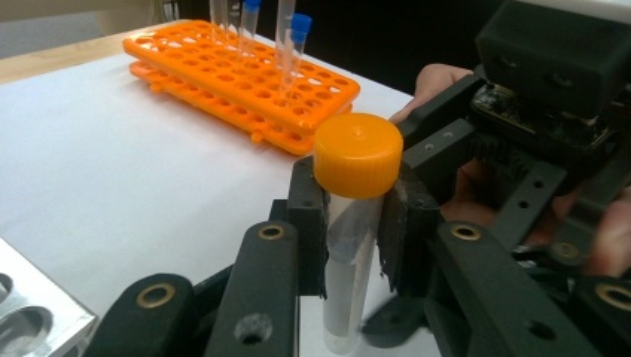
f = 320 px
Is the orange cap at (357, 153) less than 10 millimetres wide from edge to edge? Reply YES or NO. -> NO
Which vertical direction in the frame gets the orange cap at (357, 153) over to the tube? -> down
